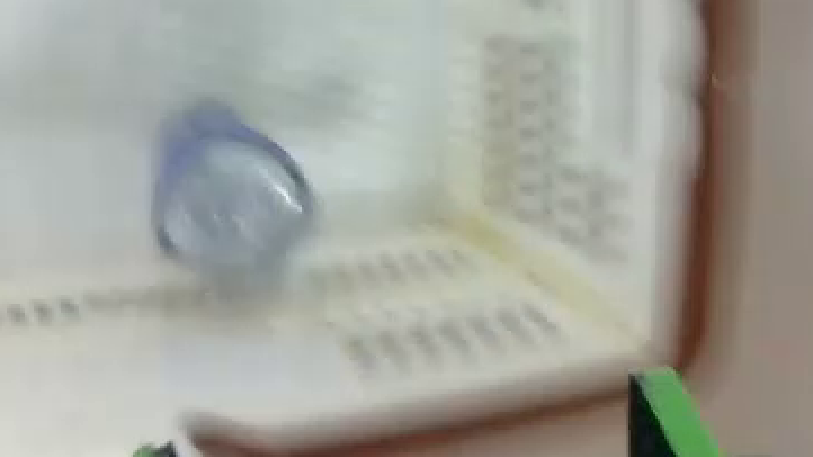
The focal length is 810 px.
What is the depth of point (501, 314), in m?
0.305
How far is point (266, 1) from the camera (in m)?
0.380
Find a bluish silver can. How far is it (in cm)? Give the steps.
Pixel: (230, 196)
Opposite edges: (175, 261), (266, 138)
Size in the image = √((266 − 175)² + (261 − 138)²) = 153 px
Actual size ≈ 5.3 cm
Depth = focal length × actual size / size in the image = 810 × 5.3 / 153 = 28.1 cm
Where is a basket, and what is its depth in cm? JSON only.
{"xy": [647, 52], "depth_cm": 25.1}
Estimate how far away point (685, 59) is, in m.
0.249
